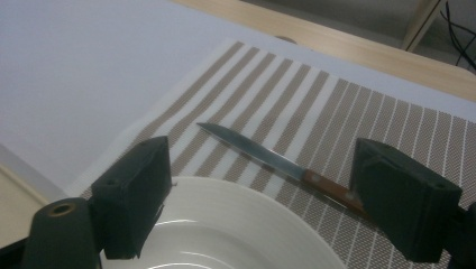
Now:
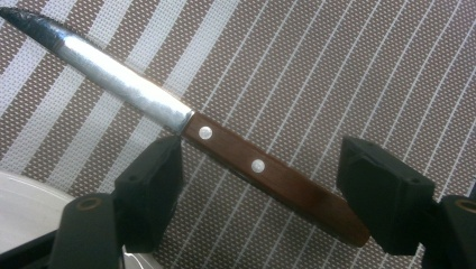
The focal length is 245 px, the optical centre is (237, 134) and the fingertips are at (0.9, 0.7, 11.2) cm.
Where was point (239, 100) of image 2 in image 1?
[326, 165]
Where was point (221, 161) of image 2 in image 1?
[325, 195]
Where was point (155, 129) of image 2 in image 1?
[281, 181]
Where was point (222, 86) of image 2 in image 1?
[315, 159]
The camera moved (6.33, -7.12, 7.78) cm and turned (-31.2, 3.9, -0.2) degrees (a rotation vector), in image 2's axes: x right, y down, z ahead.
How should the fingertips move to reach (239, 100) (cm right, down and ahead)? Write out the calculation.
Match in image 1: (326, 165)
Lens distortion: small
Corrected for the turn = (326, 165) rotated by (31.2, -3.9, 0.2) degrees = (314, 26)
Parallax in x = 314 - 239 = 75 px
Pixels from centre = 314 - 237 = 77 px
Depth = (focal length * move right - pixels from centre * move ahead) / parallax = (245 * 6.33 - 77 * 7.78) / 75 = (1550.85 - 599.06) / 75 = 951.79 / 75 = 12.7 cm
Right of the camera = (x - centre x) * depth / focal length = (239 - 237) * 12.7 / 245 = 0.1 cm
Down from the camera = (y - centre y) * depth / focal length = (100 - 134) * 12.7 / 245 = -1.8 cm
From the fingertips = (right, down, depth) - fingertips = (0.1, -1.8, 12.7) - (0.9, 0.7, 11.2) = (-0.8, -2.5, 1.5) cm
Would the fingertips close on that exact spot? no
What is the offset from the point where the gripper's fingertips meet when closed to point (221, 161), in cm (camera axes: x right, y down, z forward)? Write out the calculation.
Match in image 1: (325, 195)
Lens distortion: small
Corrected for the turn = (325, 195) rotated by (31.2, -3.9, 0.2) degrees = (307, 58)
Parallax in y = 58 - 161 = -103 px
Pixels from centre = 58 - 134 = -76 px
Depth = (focal length * move down - pixels from centre * move ahead) / parallax = (245 * (-7.12) - (-76) * 7.78) / (-103) = (-1744.4 - (-591.28)) / (-103) = -1153.12 / (-103) = 11.2 cm
Right of the camera = (x - centre x) * depth / focal length = (221 - 237) * 11.2 / 245 = -0.7 cm
Down from the camera = (y - centre y) * depth / focal length = (161 - 134) * 11.2 / 245 = 1.2 cm
From the fingertips = (right, down, depth) - fingertips = (-0.7, 1.2, 11.2) - (0.9, 0.7, 11.2) = (-1.6, 0.5, 0.0) cm
Would the fingertips close on that exact spot? yes
